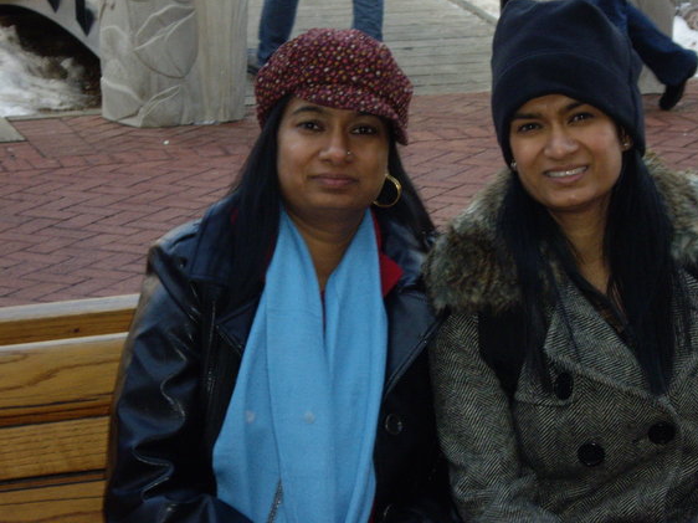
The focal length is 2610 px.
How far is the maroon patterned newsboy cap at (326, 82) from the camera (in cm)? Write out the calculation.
Edges: (254, 86), (412, 86)
Real size ≈ 18.4 cm
Apparent size = 412 − 254 = 158 px
Distance = focal length × real size / apparent size = 2610 × 18.4 / 158 = 303.9 cm
